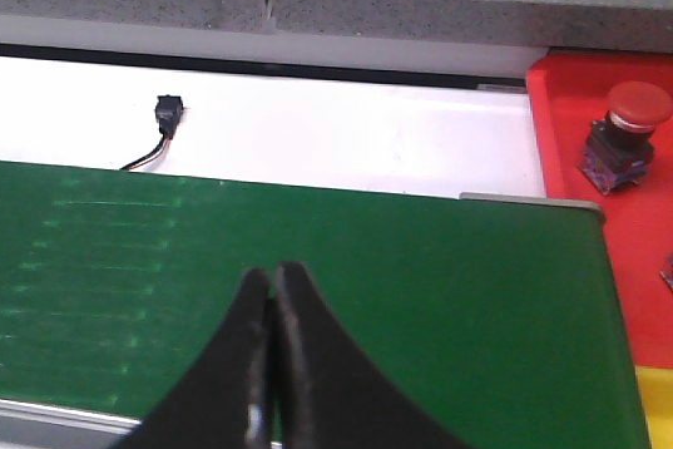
### Which half of the picture would contain the red cap located at [641, 104], left or right, after a flip that keeps the top and bottom edges where they are?
Left.

### Were the red cap located at [641, 104] and the connector swapped, would the camera then see the connector to the right or left of the red cap located at [641, 104]?
Right.

